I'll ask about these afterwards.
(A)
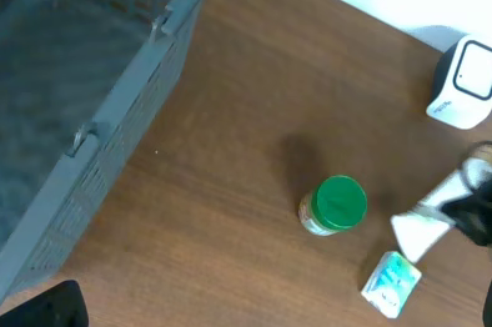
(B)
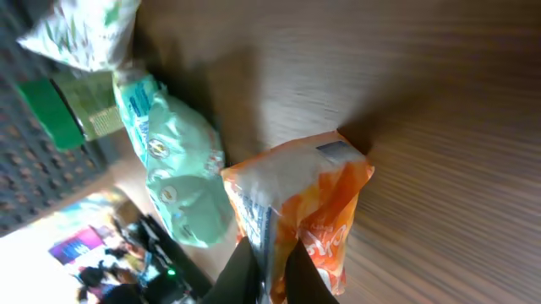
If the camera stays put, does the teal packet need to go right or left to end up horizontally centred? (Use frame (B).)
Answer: Right
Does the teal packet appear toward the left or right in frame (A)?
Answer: Right
